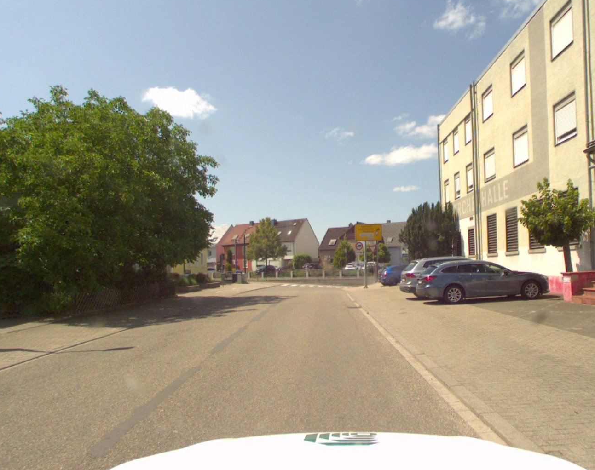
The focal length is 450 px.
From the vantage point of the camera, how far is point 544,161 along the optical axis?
17.4 m

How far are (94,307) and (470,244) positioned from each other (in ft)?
66.5

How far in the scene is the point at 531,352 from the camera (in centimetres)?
669

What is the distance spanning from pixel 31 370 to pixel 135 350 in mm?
1729

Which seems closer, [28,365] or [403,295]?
[28,365]

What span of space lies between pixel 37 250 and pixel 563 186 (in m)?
18.7

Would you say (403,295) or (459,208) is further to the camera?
(459,208)

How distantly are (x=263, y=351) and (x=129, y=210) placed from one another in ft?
38.0

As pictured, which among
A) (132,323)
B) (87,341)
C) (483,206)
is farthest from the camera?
(483,206)

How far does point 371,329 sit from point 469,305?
5466mm

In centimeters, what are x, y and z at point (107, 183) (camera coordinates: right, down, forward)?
(-696, -184, 1745)

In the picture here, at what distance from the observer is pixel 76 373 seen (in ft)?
24.0

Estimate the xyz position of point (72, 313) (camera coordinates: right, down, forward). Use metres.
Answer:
(-7.72, 2.73, 16.11)

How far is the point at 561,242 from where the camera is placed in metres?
13.9

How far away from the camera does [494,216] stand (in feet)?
74.2

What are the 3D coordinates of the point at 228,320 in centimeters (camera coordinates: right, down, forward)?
(-199, 252, 1323)

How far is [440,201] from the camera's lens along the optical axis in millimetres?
32066

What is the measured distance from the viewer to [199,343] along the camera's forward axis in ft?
30.0

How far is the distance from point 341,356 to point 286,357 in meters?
0.92

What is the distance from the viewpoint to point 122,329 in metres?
13.4

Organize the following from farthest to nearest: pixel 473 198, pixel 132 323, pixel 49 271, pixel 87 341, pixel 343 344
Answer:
pixel 473 198
pixel 49 271
pixel 132 323
pixel 87 341
pixel 343 344

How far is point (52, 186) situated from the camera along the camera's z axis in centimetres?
1787

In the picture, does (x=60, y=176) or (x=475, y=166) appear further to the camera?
(x=475, y=166)
